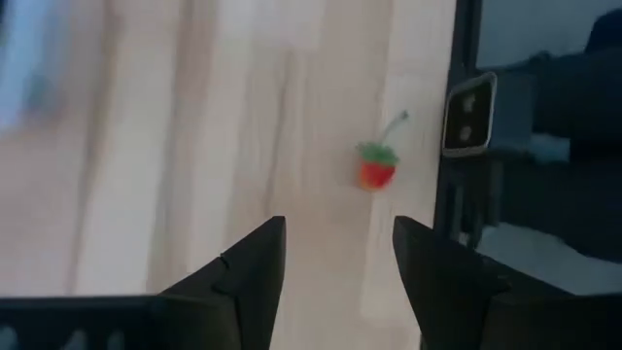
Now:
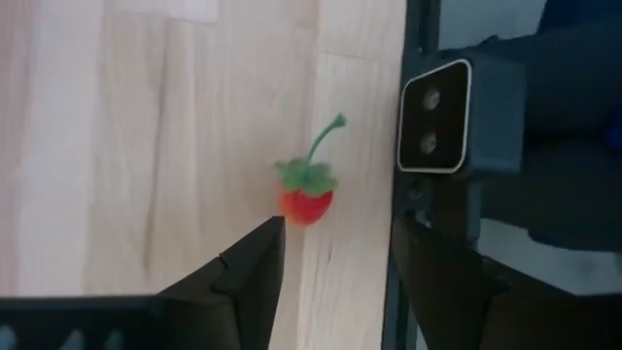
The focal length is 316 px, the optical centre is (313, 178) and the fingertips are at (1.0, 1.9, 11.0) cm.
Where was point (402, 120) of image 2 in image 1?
[447, 116]
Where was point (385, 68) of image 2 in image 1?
[435, 81]
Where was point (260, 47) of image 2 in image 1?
[348, 66]
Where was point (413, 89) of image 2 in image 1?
[454, 95]
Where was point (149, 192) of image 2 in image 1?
[271, 166]
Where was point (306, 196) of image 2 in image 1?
[378, 166]
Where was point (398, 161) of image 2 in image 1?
[443, 147]
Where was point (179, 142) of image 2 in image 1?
[292, 132]
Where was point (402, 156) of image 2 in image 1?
[446, 142]
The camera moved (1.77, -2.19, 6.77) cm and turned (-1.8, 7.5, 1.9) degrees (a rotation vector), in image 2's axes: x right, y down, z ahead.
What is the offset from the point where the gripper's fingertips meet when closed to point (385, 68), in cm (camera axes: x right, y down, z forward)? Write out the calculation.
In image 1: (435, 81)
Lens distortion: small
Corrected for the turn = (435, 81) rotated by (1.8, -7.5, -1.9) degrees = (387, 71)
Shift in y = 71 - 68 = 3 px, too small to triangulate
Depth ≈ 16.0 cm
Right of the camera = (x - centre x) · depth / focal length = (385 - 313) · 16.0 / 316 = 3.6 cm
Down from the camera = (y - centre y) · depth / focal length = (68 - 178) · 16.0 / 316 = -5.6 cm
Offset = (right, down, depth) - fingertips = (3.6, -5.6, 16.0) - (1.0, 1.9, 11.0) = (2.6, -7.5, 5.0) cm
If I closed now, would that point be between the fingertips? no
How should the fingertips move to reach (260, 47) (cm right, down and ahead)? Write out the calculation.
In image 1: (348, 66)
Lens distortion: small
Corrected for the turn = (348, 66) rotated by (1.8, -7.5, -1.9) degrees = (303, 55)
Shift in x = 303 - 260 = 43 px
Pixels from centre = 303 - 313 = -10 px
Depth = (focal length · move right - pixels from centre · move ahead) / shift = (316 · 1.77 - (-10) · 6.77) / 43 = (559.32 - (-67.7)) / 43 = 627.02 / 43 = 14.6 cm
Right of the camera = (x - centre x) · depth / focal length = (260 - 313) · 14.6 / 316 = -2.4 cm
Down from the camera = (y - centre y) · depth / focal length = (47 - 178) · 14.6 / 316 = -6.1 cm
Offset = (right, down, depth) - fingertips = (-2.4, -6.1, 14.6) - (1.0, 1.9, 11.0) = (-3.4, -8.0, 3.6) cm
If I closed now, would that point be between the fingertips? no
